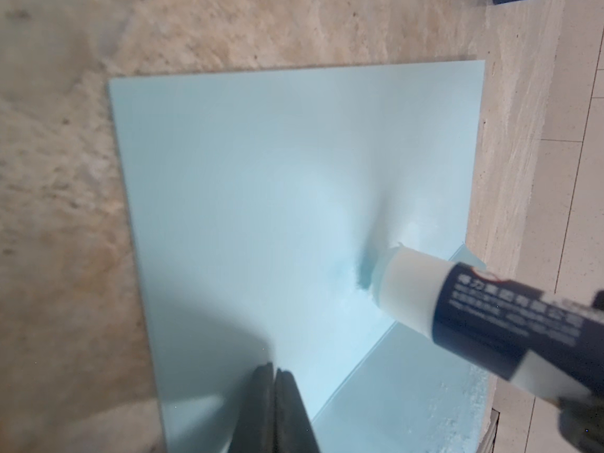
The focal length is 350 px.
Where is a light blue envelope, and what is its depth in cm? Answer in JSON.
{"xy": [285, 172], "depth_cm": 9.2}
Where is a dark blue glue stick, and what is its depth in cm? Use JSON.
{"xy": [548, 343], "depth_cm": 8.3}
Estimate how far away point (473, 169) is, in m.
0.240
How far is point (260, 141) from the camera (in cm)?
8.5
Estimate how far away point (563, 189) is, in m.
0.527
